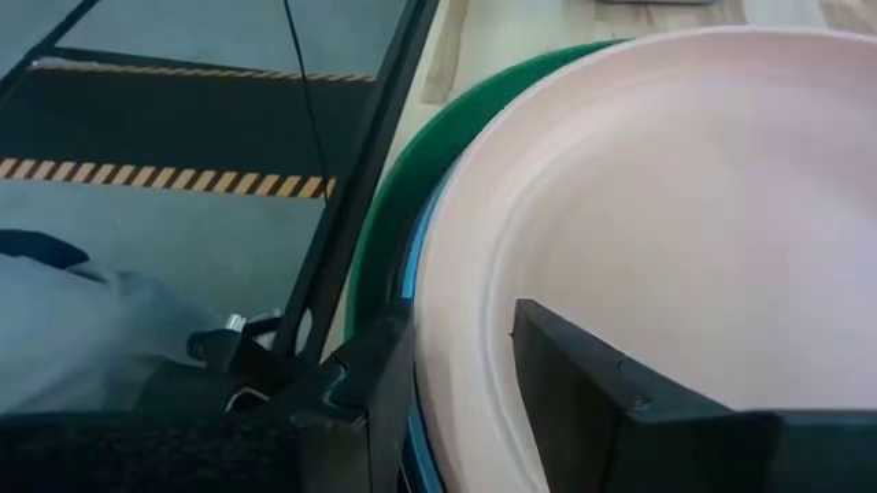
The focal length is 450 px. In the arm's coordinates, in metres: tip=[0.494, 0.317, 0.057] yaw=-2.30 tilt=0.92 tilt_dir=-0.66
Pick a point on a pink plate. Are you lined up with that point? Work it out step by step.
Pink plate: pixel (659, 200)
Spot straight below the gripper: (479, 327)
Error right in the image ≈ 0.061 m
Error up in the image ≈ 0.046 m
Image right, in the arm's axes = (cos(yaw), sin(yaw)) = (cos(-2.30), sin(-2.30)) = (-0.666, -0.746)
Image up, in the arm's axes = (-sin(yaw), cos(yaw)) = (0.746, -0.666)
Move = error right * image right + error up * image up = 0.061 * (-0.666, -0.746) + 0.046 * (0.746, -0.666) = (-0.006, -0.076) m
Goal = tip + move = (0.494, 0.317) + (-0.006, -0.076) = (0.488, 0.241) m
Distance to move = sqrt((-0.006)^2 + (-0.076)^2) = 0.076 m
Lined up (within 0.02 m)? 0.076 >= 0.02, so no
